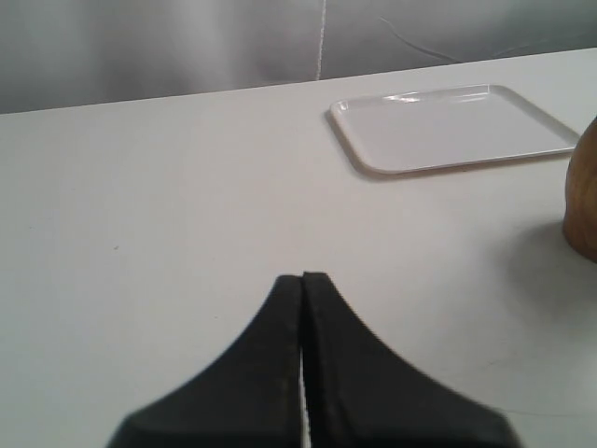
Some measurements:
Question: How far into the scene is pixel (527, 257), counting from the camera?
Answer: 356 millimetres

Question: At what distance from the camera does pixel (76, 181) appear?
Answer: 503 millimetres

Question: In terms of depth, which comes first from the camera: pixel (196, 123) or pixel (539, 45)?
Answer: Pixel (196, 123)

Question: Camera-wise, pixel (384, 168) or pixel (494, 78), which is closer?
Answer: Pixel (384, 168)

Question: Need depth of pixel (544, 259) from the camera.
Answer: 354 millimetres

Question: How far is pixel (544, 259) from pixel (196, 123)?
Answer: 408 millimetres

